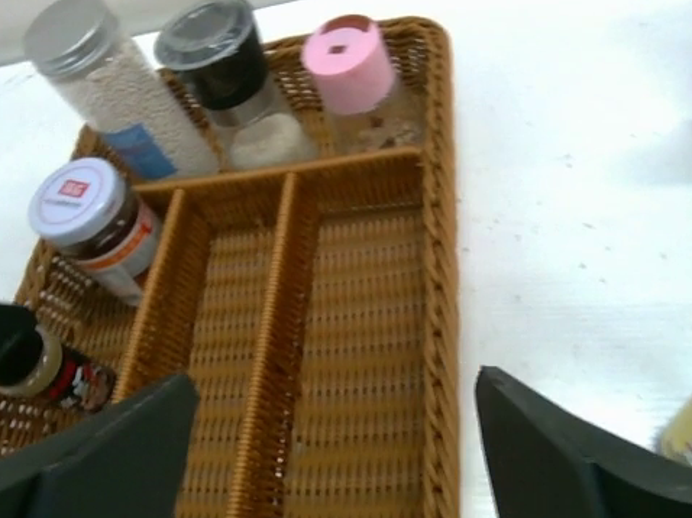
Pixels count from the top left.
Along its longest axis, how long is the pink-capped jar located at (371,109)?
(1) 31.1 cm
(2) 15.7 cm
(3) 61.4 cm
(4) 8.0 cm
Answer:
4
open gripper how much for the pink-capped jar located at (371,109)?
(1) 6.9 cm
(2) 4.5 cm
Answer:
2
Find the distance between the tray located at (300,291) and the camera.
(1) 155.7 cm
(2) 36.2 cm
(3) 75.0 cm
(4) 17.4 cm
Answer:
2
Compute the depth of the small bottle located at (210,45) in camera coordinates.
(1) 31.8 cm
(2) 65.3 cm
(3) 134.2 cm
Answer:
1
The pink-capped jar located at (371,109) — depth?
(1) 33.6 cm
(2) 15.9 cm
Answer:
1
